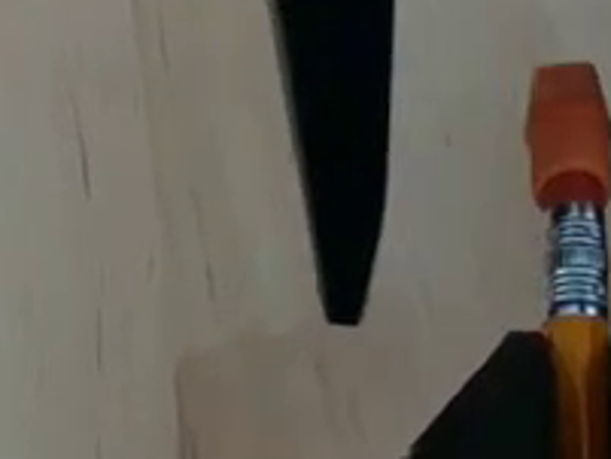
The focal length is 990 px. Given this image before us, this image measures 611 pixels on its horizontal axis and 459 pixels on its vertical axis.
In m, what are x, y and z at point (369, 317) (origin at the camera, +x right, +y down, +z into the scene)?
(0.013, 0.017, 0.195)

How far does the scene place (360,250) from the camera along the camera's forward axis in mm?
106

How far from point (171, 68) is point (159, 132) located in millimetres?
16

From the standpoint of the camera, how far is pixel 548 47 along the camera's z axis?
0.699ft

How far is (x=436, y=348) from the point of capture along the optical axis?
7.46 inches

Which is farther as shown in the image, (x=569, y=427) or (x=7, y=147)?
(x=7, y=147)

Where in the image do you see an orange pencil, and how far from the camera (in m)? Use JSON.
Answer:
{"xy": [576, 323], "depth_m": 0.102}

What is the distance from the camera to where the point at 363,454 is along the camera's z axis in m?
0.184

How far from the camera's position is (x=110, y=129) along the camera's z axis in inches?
8.82

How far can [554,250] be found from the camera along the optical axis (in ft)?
0.358

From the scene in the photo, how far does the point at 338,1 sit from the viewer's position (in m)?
0.096

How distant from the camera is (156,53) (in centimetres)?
23.1

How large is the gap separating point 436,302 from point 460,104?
1.80 inches

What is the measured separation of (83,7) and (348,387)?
112 mm

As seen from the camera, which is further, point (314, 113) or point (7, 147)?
point (7, 147)

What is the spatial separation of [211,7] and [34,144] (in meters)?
0.049

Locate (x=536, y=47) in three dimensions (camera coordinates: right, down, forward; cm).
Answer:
(5.1, -4.1, 21.4)
